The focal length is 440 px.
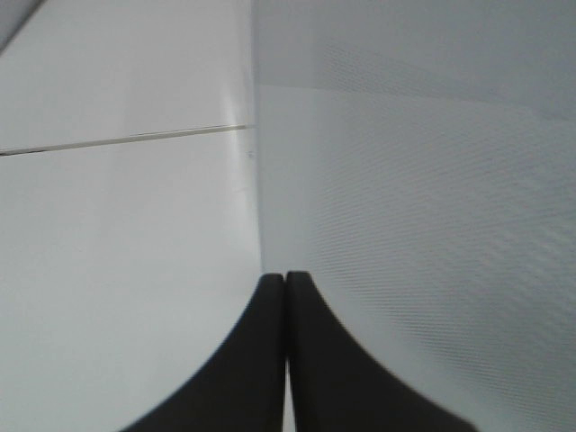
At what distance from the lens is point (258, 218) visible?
16.24 inches

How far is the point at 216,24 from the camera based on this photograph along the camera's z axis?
64.7 centimetres

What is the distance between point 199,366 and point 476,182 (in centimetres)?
22.0

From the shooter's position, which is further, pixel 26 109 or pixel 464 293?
pixel 26 109

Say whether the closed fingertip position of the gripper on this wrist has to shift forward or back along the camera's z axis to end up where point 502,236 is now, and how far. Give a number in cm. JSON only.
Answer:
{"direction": "forward", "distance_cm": 5.2}

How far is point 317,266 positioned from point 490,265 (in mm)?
114

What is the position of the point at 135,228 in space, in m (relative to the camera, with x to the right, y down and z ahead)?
(-0.138, 0.029, 0.409)

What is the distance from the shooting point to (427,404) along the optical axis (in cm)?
6.4

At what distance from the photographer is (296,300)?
10.0cm

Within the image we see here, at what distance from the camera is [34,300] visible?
1.147ft

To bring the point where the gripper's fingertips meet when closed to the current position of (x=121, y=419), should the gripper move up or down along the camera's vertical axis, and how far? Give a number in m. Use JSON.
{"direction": "down", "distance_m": 0.105}

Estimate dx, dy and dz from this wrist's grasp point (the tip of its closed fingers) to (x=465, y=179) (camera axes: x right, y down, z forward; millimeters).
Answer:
(70, -38, 54)

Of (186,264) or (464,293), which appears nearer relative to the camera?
(464,293)

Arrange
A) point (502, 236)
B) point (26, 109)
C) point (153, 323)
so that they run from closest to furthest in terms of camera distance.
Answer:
point (502, 236) < point (153, 323) < point (26, 109)

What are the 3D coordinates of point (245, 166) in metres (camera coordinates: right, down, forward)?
(-0.044, -0.033, 0.477)

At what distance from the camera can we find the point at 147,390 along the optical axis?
0.949 ft

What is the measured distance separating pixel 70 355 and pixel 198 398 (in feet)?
0.954

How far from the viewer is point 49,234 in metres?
0.407

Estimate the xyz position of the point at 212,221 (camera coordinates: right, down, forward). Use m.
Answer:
(-0.068, 0.024, 0.411)

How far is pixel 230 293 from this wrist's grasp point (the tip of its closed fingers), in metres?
0.233

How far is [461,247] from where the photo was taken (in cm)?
18.9

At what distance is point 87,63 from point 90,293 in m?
0.386

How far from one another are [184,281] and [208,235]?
2.07 inches

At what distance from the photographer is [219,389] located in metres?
0.069

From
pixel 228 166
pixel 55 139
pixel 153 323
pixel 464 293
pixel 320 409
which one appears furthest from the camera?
pixel 55 139

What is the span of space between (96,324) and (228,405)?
0.303 metres

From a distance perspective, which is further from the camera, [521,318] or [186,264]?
[186,264]
